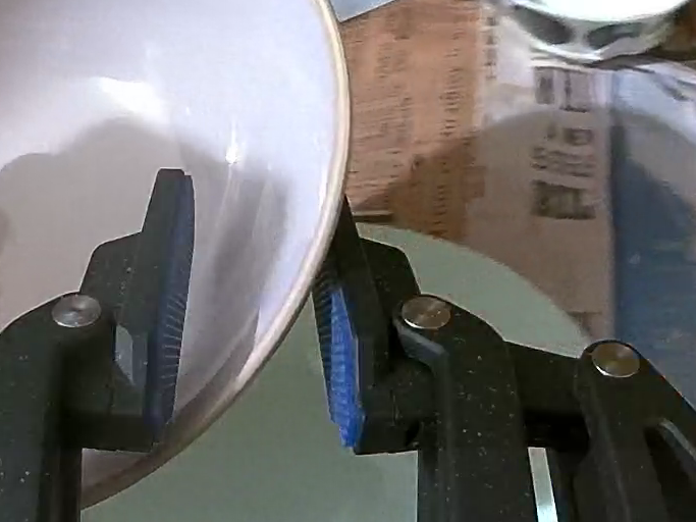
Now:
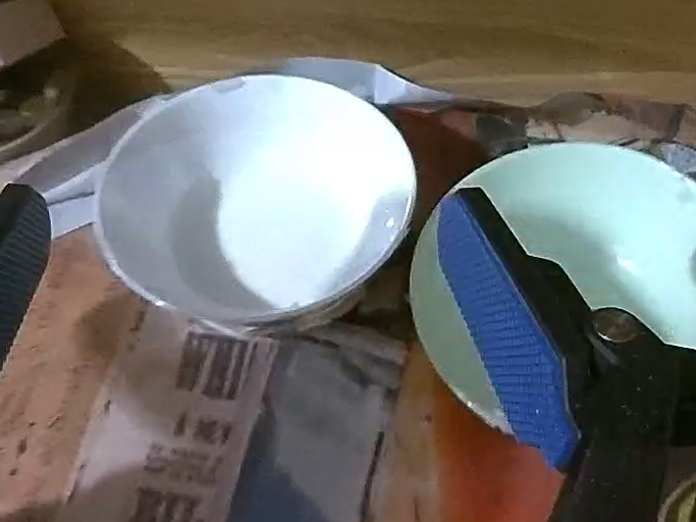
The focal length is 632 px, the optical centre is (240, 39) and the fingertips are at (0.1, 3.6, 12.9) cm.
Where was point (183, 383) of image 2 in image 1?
[543, 101]
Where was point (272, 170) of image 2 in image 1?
out of view
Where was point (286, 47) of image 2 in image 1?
out of view
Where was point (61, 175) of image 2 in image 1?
out of view
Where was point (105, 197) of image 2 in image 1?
out of view
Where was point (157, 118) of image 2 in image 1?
out of view
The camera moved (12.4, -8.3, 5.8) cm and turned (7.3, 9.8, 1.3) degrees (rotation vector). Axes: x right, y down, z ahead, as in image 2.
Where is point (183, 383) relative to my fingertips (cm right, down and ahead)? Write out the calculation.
Match in image 1: (543, 101)
Lens distortion: too large to triangulate
Depth ≈ 24.2 cm
Right of the camera ≈ -2.5 cm
Down from the camera ≈ 14.8 cm
Offset = (right, down, depth) − fingertips = (-2.5, 14.8, 24.2) − (0.1, 3.6, 12.9) = (-2.6, 11.2, 11.3) cm
Would closing now pinch that exact spot? no
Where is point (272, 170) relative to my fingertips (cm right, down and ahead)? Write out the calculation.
Match in image 1: out of view, so can't triangulate
Depth ≈ 32.8 cm
Right of the camera = (x − centre x) × depth / focal length = (272 − 240) × 32.8 / 632 = 1.7 cm
Down from the camera = (y − centre y) × depth / focal length = (170 − 39) × 32.8 / 632 = 6.8 cm
Offset = (right, down, depth) − fingertips = (1.7, 6.8, 32.8) − (0.1, 3.6, 12.9) = (1.6, 3.2, 19.9) cm
Would closing now pinch that exact spot? no
